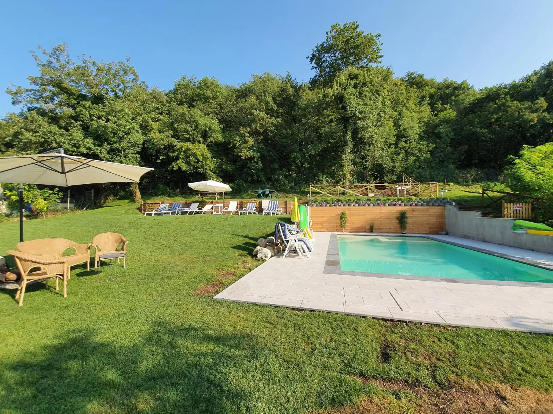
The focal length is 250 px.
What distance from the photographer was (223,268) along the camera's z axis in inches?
208

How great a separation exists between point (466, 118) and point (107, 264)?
3074cm

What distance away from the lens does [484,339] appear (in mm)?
2520

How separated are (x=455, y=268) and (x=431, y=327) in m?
4.68

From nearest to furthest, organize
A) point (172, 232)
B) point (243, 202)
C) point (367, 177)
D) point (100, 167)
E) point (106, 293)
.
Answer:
point (106, 293), point (100, 167), point (172, 232), point (243, 202), point (367, 177)

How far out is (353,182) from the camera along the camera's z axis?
2012 cm

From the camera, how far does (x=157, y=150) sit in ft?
72.9

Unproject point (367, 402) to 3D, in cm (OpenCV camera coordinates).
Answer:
(65, 141, 177)

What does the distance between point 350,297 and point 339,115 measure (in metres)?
17.6

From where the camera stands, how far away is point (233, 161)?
24.2 metres

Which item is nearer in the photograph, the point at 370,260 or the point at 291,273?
the point at 291,273

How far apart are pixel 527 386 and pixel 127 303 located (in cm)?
427

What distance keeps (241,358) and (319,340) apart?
82 cm

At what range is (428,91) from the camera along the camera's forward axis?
29584 mm

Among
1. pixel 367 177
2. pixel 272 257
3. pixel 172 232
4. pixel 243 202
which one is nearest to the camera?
pixel 272 257

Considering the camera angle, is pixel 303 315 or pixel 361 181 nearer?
pixel 303 315

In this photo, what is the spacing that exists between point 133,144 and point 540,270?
952 inches

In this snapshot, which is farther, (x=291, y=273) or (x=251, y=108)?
(x=251, y=108)

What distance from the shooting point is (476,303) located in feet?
11.4

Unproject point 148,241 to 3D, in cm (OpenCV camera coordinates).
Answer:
(-398, 107, 762)

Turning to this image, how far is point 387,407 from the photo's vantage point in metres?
1.74

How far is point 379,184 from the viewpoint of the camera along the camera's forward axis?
15048 millimetres

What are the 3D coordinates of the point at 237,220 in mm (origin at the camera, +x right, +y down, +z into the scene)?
(-1765, 620, 11140)
